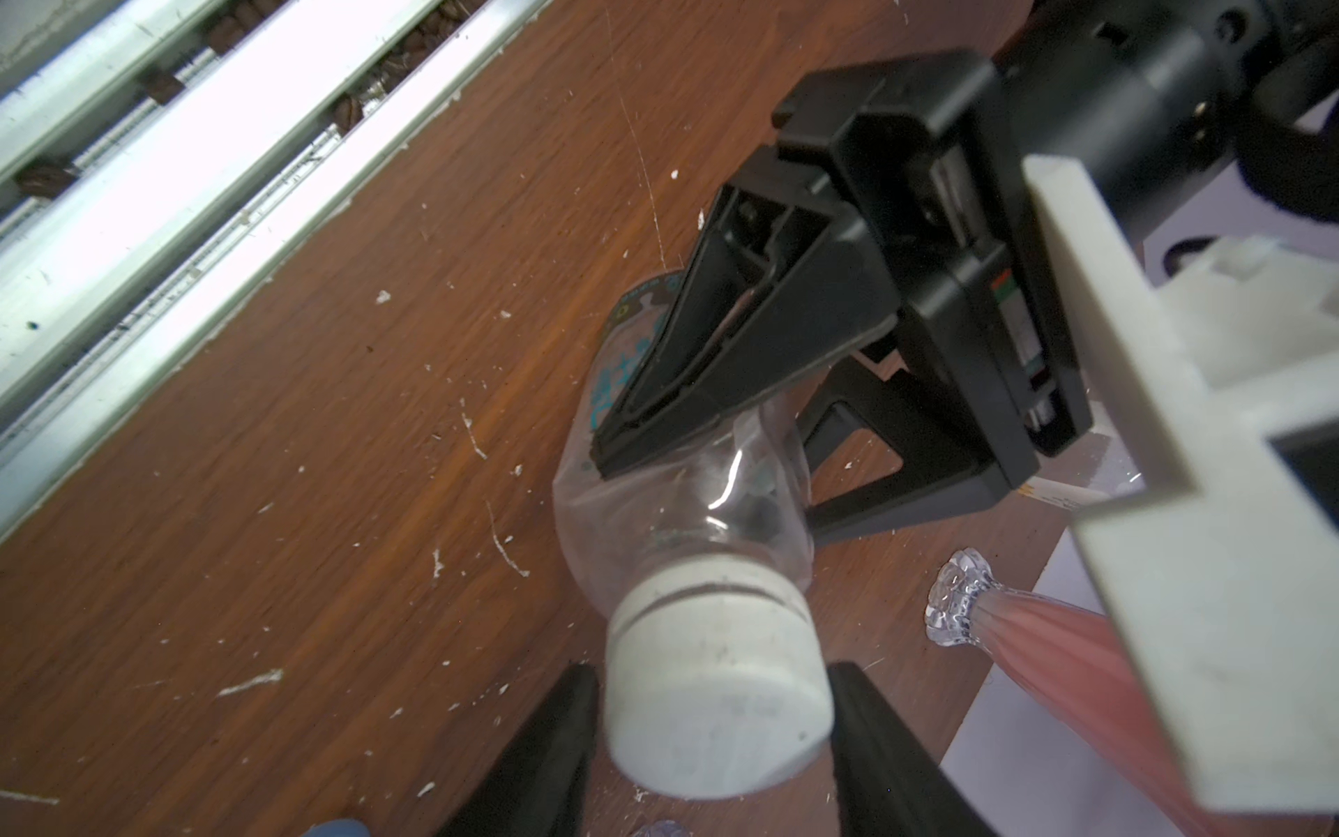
- how wide is the white cap, more than 2.1cm?
- Yes.
- If I'm looking through this camera, how far away is the white cap? No need to be exact. Tell me briefly.
- The white cap is at a depth of 8cm.
